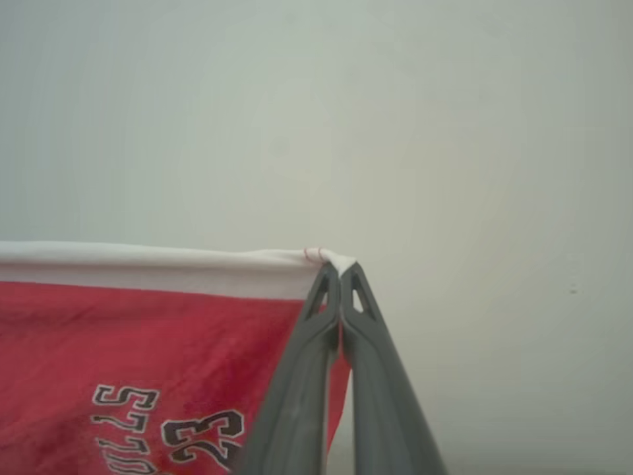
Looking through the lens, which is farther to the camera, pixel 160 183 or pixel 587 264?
pixel 160 183

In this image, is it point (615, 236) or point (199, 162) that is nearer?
point (615, 236)

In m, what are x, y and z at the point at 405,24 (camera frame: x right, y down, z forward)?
(0.135, -0.320, 0.493)

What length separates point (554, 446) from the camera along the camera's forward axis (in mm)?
462

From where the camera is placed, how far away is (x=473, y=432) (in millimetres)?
501

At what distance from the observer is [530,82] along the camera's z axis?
444 mm

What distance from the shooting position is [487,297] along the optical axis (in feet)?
1.56

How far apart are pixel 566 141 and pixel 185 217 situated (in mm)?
602

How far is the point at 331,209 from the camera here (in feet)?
1.72

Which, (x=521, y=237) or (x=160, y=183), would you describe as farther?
(x=160, y=183)

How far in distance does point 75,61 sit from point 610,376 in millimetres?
1008

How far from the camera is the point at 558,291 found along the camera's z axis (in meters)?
0.45

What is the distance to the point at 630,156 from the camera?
408 mm

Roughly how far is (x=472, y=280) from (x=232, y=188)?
41.3 centimetres

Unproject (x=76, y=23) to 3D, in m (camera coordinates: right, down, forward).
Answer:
(-0.400, -0.356, 0.589)

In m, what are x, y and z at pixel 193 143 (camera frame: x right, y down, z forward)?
(-0.199, -0.153, 0.565)

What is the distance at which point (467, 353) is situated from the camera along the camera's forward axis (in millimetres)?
490

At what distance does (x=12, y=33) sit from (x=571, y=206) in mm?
955

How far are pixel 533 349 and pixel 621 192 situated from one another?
0.27 m

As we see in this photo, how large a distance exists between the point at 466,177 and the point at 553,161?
12.5 centimetres

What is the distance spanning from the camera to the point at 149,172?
1.903 ft
